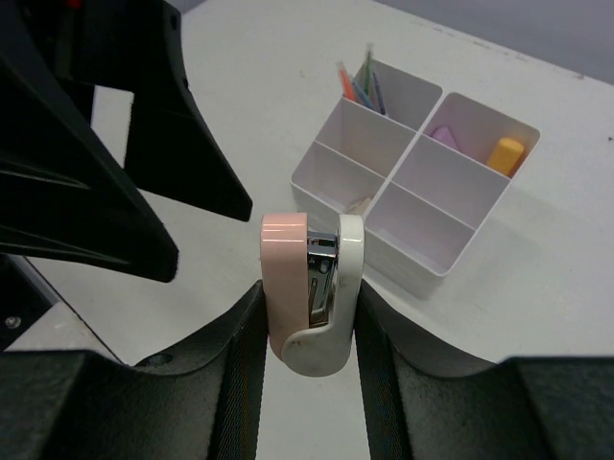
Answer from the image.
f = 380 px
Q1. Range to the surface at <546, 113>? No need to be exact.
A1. Estimated at 21 in.

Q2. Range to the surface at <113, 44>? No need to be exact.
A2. Estimated at 7 in.

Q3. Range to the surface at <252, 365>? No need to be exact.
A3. Estimated at 4 in.

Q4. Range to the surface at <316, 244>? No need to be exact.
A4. Estimated at 5 in.

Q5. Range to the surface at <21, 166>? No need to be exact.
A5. Estimated at 4 in.

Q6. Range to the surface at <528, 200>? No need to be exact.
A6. Estimated at 18 in.

